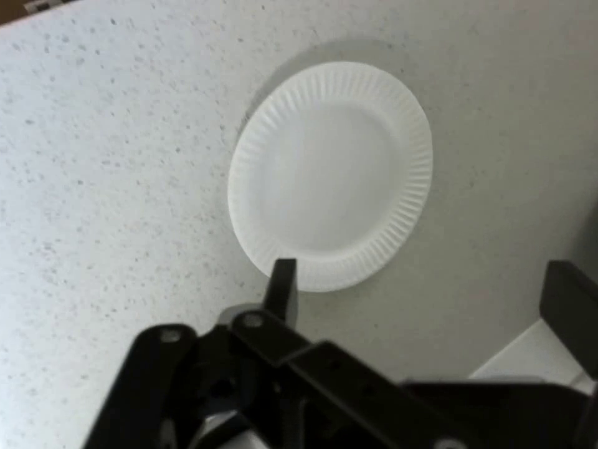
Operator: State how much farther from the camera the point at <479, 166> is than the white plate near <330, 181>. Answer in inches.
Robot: 3.5 inches
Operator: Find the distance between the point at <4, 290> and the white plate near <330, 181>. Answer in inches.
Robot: 11.0 inches
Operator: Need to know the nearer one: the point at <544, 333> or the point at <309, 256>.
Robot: the point at <309, 256>
